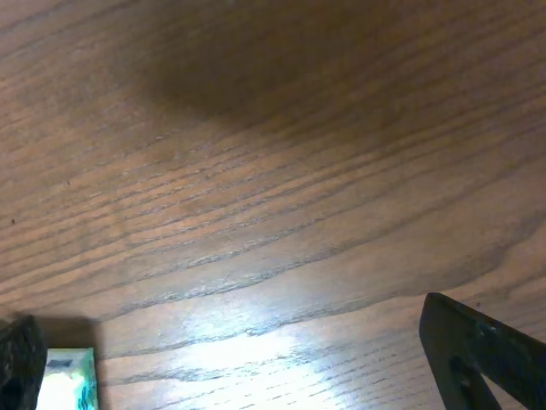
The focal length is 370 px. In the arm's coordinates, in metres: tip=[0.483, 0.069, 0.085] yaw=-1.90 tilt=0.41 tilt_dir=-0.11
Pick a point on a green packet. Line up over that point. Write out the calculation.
Green packet: pixel (68, 392)
Spot straight below the gripper: (238, 266)
Offset right in the image ≈ -0.080 m
Offset up in the image ≈ -0.059 m
Image right, in the arm's axes = (cos(yaw), sin(yaw)) = (cos(-1.90), sin(-1.90)) = (-0.323, -0.946)
Image up, in the arm's axes = (-sin(yaw), cos(yaw)) = (0.946, -0.323)
Move = offset right · image right + offset up · image up = -0.080 · (-0.323, -0.946) + (-0.059) · (0.946, -0.323) = (-0.030, 0.095) m
Goal = tip + move = (0.483, 0.069) + (-0.030, 0.095) = (0.453, 0.164) m
Distance to move = √((-0.030)² + 0.095²) = 0.100 m
Already lined up (within 0.02 m)? 0.100 ≥ 0.02, so no
